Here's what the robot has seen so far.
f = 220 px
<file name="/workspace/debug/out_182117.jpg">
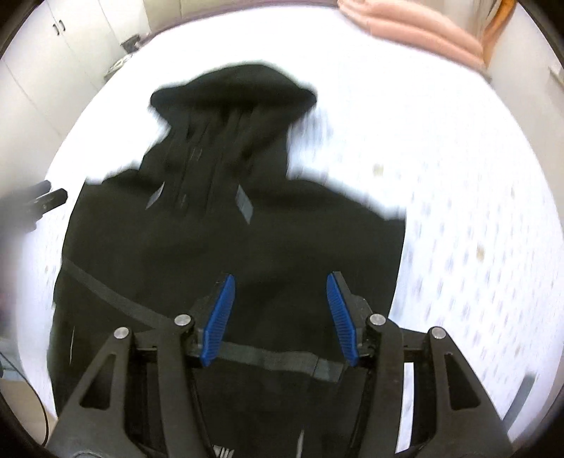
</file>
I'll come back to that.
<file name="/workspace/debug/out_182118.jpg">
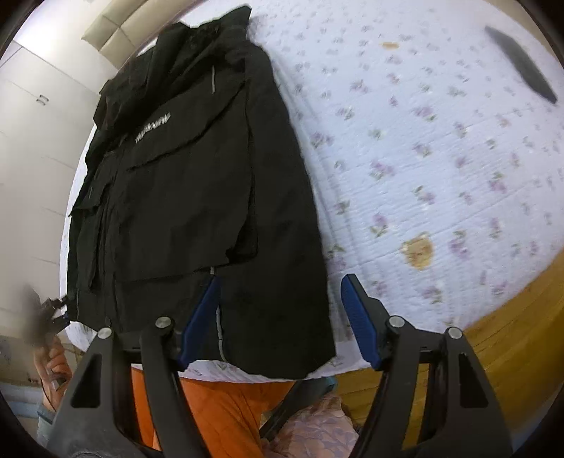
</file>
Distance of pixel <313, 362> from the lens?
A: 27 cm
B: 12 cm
B
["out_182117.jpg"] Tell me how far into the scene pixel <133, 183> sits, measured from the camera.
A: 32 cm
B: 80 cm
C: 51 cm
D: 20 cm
A
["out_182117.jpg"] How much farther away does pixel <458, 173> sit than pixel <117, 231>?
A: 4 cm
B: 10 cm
B
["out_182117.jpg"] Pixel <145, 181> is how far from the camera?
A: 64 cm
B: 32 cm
B
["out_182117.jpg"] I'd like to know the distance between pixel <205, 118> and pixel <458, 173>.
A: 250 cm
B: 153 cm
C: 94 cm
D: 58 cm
D
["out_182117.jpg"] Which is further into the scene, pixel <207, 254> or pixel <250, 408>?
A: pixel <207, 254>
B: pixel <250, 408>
A
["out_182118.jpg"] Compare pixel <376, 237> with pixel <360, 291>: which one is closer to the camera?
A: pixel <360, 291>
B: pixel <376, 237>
A
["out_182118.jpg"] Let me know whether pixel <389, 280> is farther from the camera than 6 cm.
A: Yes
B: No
A
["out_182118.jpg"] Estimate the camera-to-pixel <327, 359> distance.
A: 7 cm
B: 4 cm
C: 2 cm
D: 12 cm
D
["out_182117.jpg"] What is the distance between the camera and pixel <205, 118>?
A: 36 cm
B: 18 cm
A
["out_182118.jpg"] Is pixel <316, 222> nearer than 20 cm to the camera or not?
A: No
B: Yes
B
